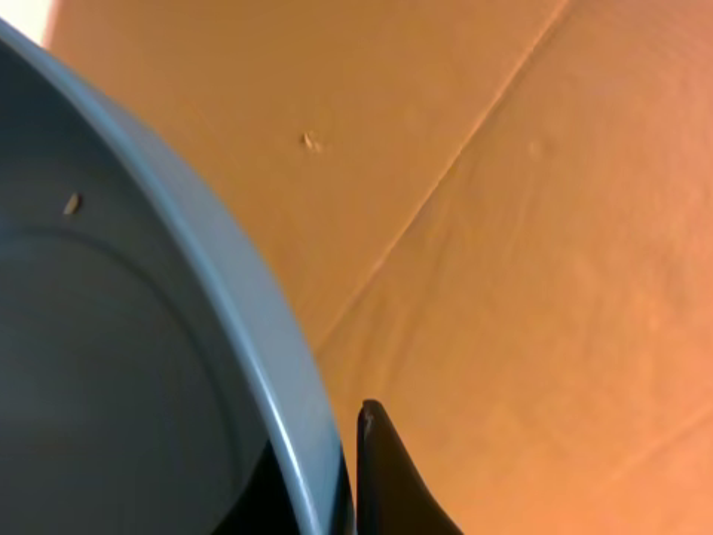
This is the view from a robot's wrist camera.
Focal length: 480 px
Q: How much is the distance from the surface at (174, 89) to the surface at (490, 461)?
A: The vector from the surface at (174, 89) to the surface at (490, 461) has a length of 18.2in.
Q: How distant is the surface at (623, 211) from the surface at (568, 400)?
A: Going straight from the surface at (568, 400) to the surface at (623, 211) covers 6.5in.
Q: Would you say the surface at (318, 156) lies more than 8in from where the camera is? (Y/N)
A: Y
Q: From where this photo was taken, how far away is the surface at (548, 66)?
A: The depth at the surface at (548, 66) is 13.6in.
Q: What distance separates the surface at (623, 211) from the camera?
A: The surface at (623, 211) lies at roughly 14.1in from the camera.
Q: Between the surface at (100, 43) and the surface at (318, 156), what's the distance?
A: Measured in 3D, the distance from the surface at (100, 43) to the surface at (318, 156) is 10.1in.
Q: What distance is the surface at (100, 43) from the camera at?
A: Looking through the camera, the surface at (100, 43) is about 18.2in away.
